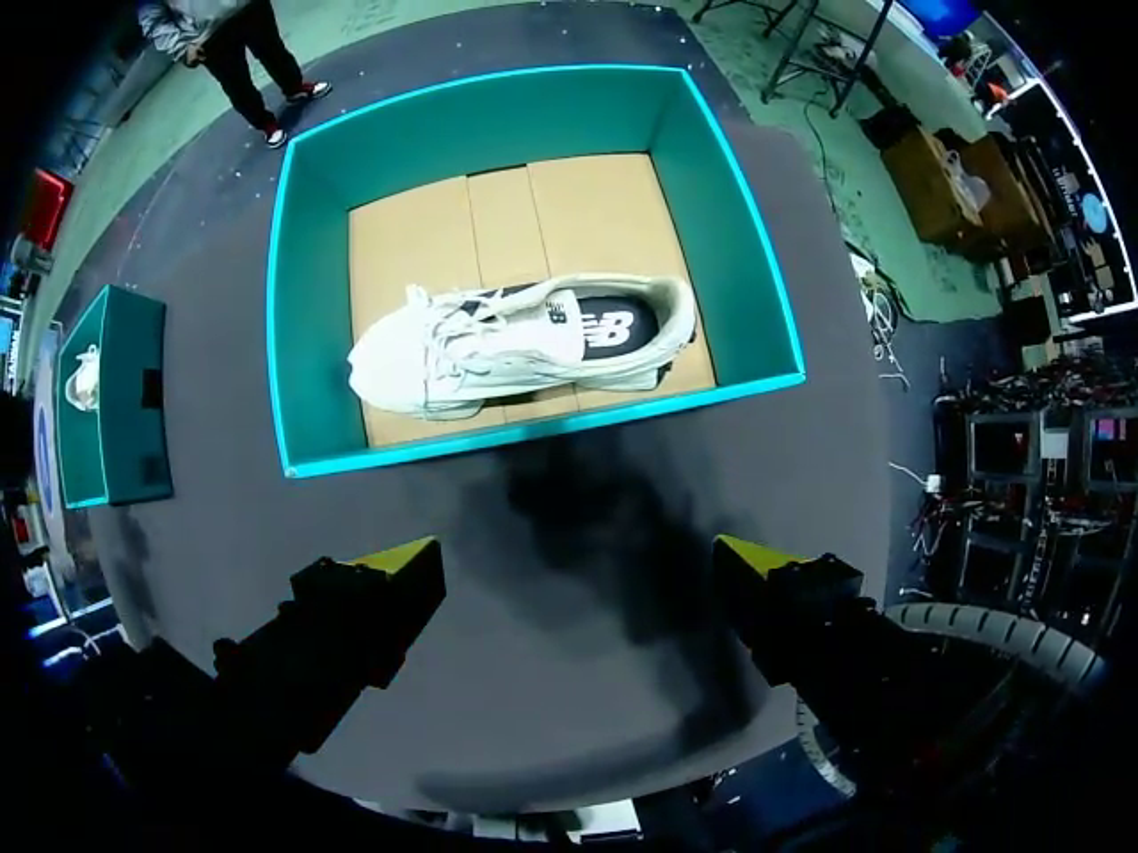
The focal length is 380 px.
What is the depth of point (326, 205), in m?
0.276
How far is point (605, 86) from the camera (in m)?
0.249
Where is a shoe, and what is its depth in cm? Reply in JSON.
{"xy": [594, 329], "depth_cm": 30.8}
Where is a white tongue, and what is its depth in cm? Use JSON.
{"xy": [546, 329], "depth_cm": 26.4}
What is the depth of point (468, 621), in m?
0.340
